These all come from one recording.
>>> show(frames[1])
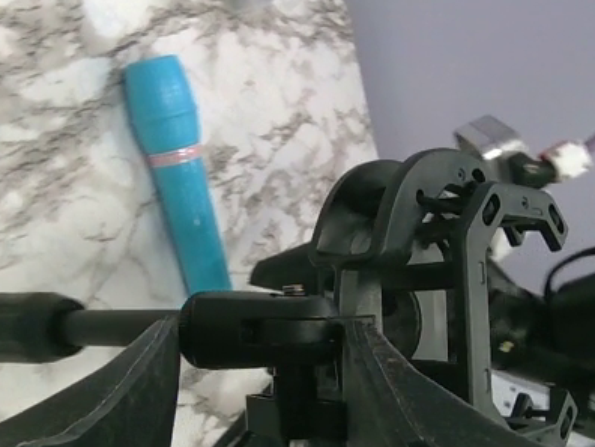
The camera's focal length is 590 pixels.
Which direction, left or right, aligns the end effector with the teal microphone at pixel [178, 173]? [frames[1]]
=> For the teal microphone at pixel [178, 173], it's left.
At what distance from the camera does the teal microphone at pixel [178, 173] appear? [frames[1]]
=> Close to 40.7 cm.
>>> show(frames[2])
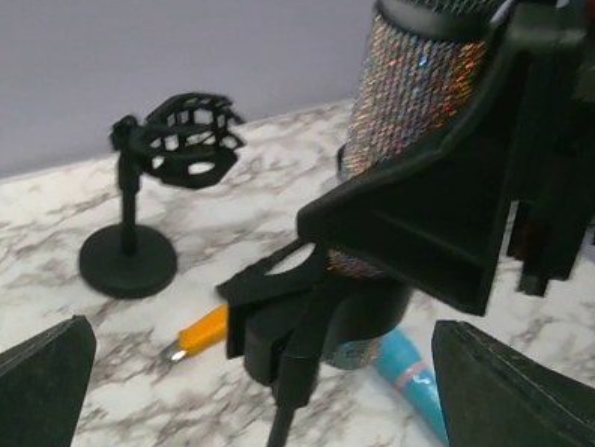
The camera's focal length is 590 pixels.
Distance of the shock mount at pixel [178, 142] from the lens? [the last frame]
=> That's 51.4 cm.
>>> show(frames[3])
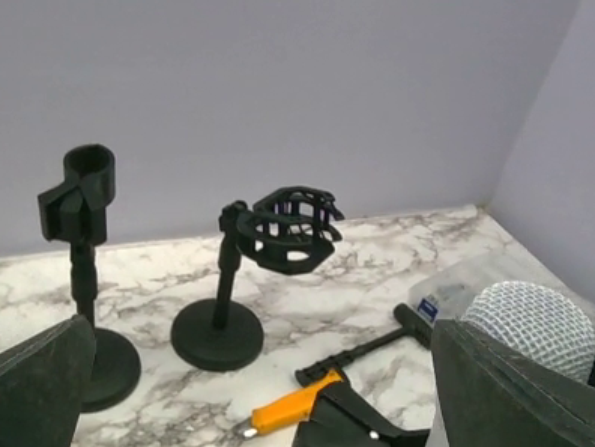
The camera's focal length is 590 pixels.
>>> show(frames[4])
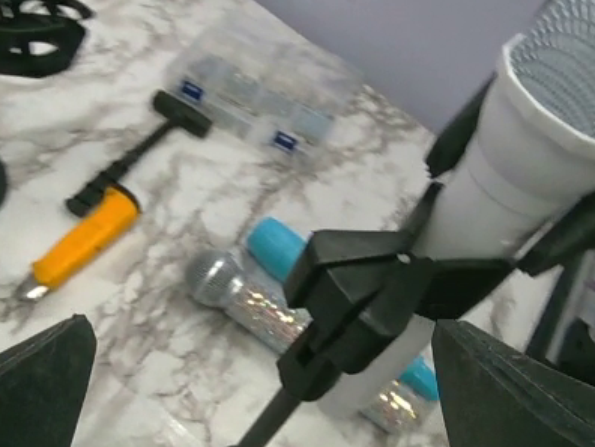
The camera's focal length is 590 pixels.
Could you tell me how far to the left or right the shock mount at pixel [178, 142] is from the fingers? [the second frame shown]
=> Maybe 9.2 cm to the left.
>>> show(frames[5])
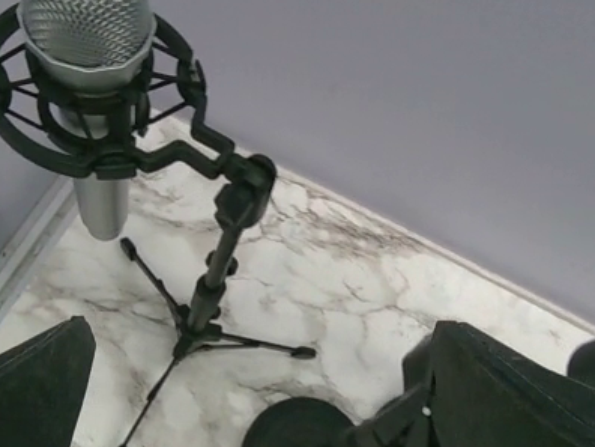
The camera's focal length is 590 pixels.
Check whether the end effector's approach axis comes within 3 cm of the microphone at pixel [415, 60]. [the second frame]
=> No.
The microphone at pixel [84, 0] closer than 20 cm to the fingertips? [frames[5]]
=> Yes.
